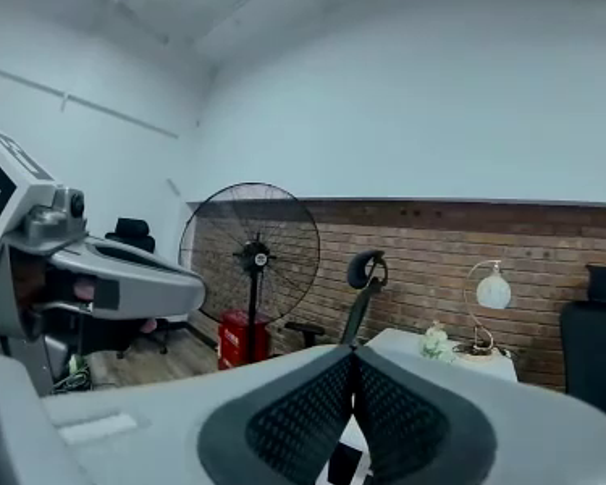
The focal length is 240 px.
1. Find the depth of the spot at (x=472, y=387).
0.06 m
2. Between the spot at (x=260, y=75) and the spot at (x=248, y=303), which is further from where the shot was taken?
the spot at (x=260, y=75)
3. If I'm looking through this camera, how far away is the spot at (x=259, y=159)?
1.87 m
